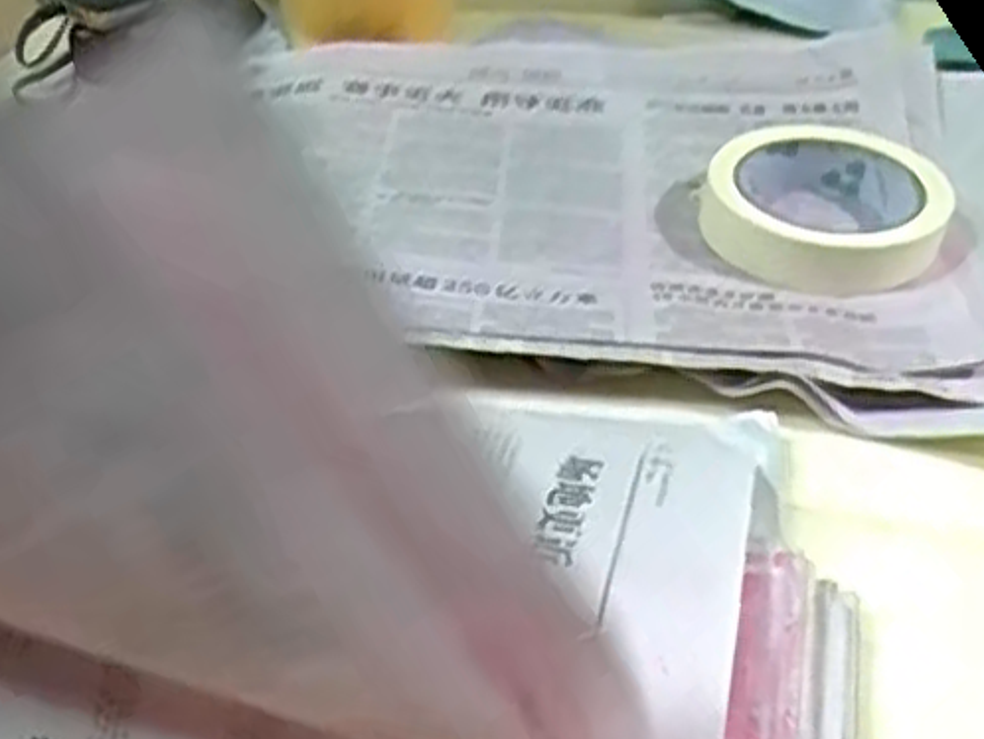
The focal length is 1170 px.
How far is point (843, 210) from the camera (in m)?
0.50
